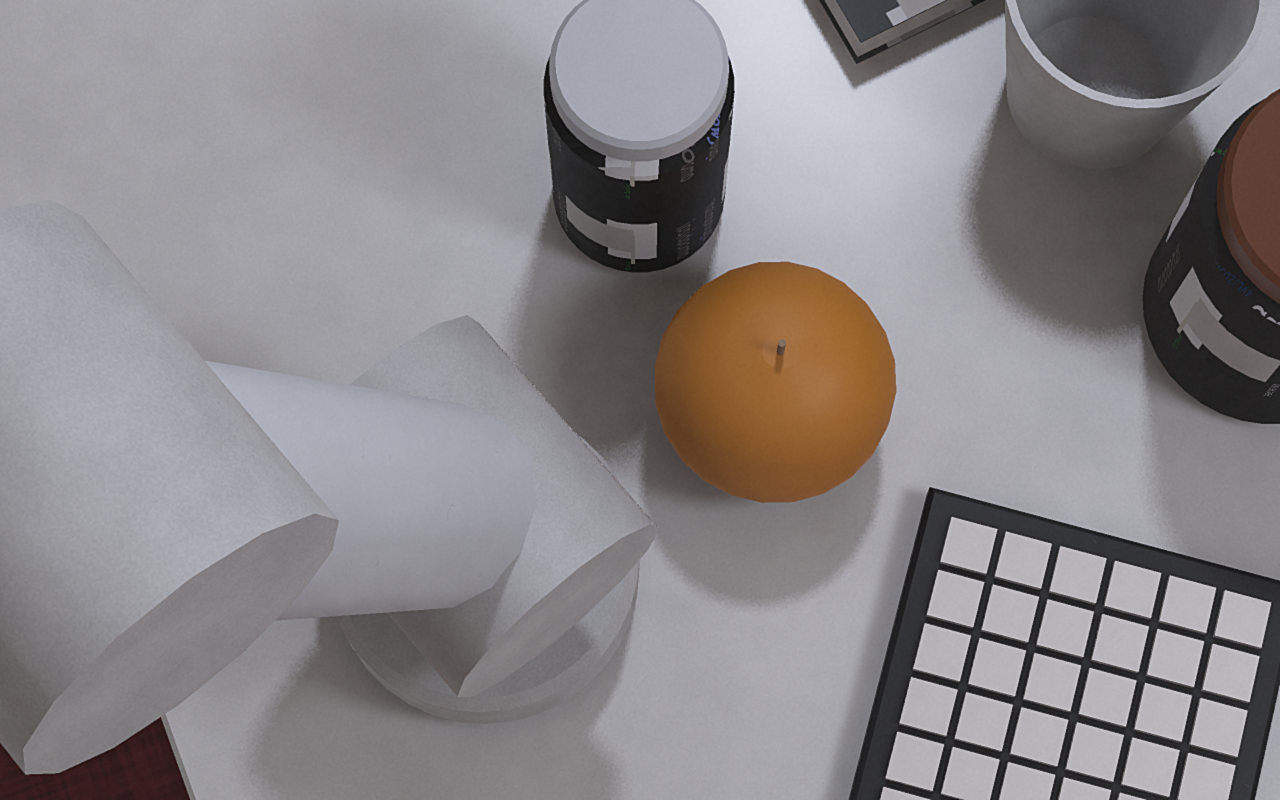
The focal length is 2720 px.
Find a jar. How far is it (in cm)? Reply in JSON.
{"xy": [639, 129], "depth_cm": 84.6}
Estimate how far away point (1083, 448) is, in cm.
95.0
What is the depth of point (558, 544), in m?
0.79
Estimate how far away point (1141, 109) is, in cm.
88.4
